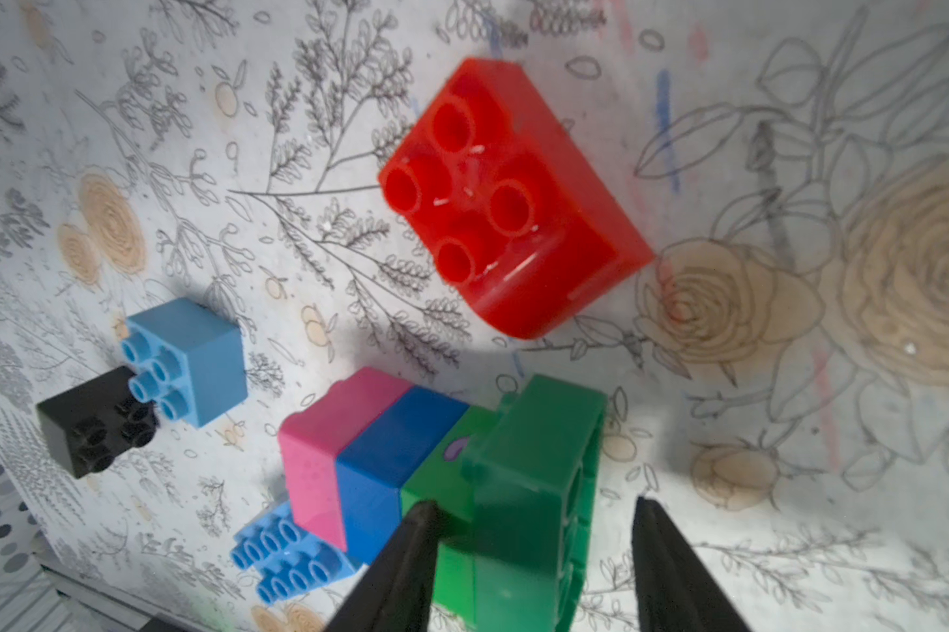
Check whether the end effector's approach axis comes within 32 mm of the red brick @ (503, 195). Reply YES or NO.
NO
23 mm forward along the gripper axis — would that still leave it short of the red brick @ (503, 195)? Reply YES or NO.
NO
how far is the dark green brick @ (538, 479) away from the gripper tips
0.016 m.
